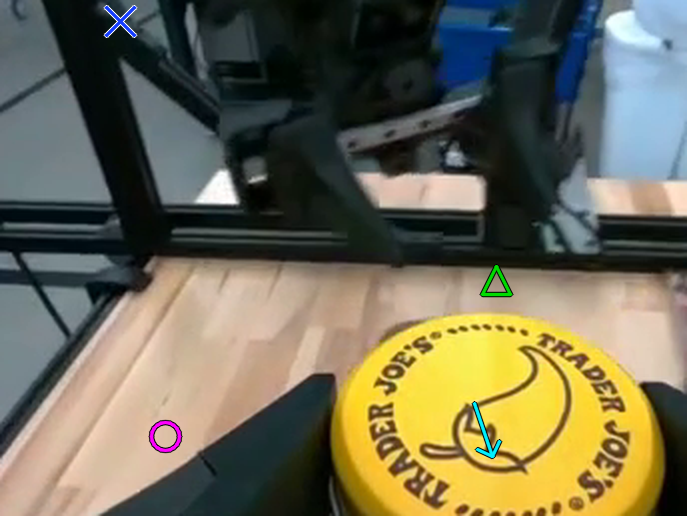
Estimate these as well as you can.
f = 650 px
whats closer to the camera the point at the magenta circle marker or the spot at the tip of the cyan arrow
the spot at the tip of the cyan arrow
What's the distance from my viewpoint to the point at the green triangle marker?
about 59.6cm
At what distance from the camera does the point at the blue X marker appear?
about 56.0cm
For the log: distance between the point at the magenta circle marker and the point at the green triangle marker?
about 31.4cm
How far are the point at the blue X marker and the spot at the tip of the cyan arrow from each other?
about 55.9cm
